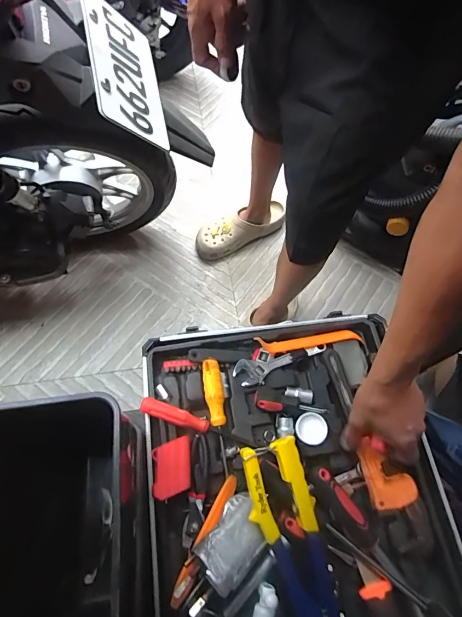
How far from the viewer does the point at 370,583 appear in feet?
1.352

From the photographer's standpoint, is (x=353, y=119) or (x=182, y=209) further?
(x=182, y=209)

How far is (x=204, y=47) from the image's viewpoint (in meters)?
0.458

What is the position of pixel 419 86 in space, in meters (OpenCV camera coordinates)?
(0.194, -0.229, 0.373)

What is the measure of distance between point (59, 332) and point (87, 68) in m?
0.615

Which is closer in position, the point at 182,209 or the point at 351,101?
the point at 351,101

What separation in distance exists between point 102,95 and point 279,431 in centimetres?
51.4

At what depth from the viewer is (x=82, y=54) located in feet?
1.598

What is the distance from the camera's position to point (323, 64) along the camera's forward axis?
413mm

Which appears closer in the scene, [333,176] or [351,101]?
[351,101]

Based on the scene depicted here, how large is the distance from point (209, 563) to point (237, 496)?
8.0 centimetres

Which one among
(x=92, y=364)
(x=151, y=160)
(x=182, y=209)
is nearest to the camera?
(x=151, y=160)

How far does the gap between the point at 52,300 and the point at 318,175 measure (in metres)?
0.766

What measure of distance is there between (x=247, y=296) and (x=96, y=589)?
67.0cm

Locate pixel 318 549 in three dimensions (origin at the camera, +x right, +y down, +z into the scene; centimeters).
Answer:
(10.1, 27.8, 41.6)

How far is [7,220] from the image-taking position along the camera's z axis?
64.8cm

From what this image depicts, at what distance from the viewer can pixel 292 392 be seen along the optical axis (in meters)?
0.503

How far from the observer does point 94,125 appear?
2.150ft

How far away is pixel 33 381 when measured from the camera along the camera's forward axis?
852mm

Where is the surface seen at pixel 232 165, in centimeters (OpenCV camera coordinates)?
(0.7, -50.0, 126.2)

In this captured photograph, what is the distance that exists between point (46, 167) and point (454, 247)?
75.1cm

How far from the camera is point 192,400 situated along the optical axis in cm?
50.7

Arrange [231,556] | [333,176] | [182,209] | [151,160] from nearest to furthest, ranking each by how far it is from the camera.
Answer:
[231,556], [333,176], [151,160], [182,209]
